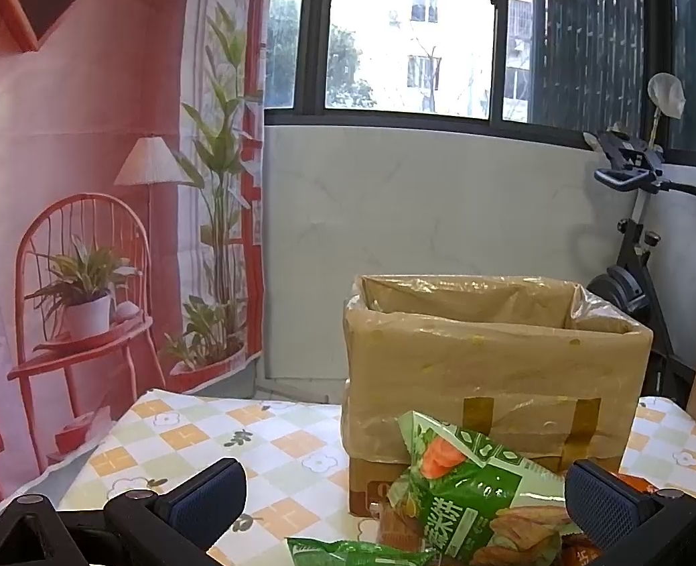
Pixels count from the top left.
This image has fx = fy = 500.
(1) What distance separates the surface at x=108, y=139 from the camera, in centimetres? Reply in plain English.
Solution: The surface at x=108, y=139 is at a depth of 107.3 centimeters.
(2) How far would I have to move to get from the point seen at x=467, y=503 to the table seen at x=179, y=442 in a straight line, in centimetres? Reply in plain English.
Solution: As the crow flies, the point seen at x=467, y=503 to the table seen at x=179, y=442 is 43.2 centimeters.
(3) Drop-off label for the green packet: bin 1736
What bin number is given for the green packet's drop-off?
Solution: The green packet's drop-off is bin 1736.
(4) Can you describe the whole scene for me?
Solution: A plastic-lined cardboard box stands on a table with a checked cloth, with green snack packets in front of it and a gripper's two jaws at the bottom of the view. Behind the table are a pale wall with windows above it and an exercise bike on the right. On the left hangs a pink and red backdrop printed with a chair, a lamp and plants.
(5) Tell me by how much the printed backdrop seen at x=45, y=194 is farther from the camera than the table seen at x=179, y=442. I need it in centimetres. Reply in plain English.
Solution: Relative to the camera, the printed backdrop seen at x=45, y=194 is deeper than the table seen at x=179, y=442 by 31.5 centimeters.
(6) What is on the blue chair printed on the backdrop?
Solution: The chair is red, and a potted plant is on it.
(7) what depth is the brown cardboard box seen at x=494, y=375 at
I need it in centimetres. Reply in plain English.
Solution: In camera coordinates, the brown cardboard box seen at x=494, y=375 has a depth of 43.7 centimeters.
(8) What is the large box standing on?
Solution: The box is standing on a table covered with a checked, flowery cloth.
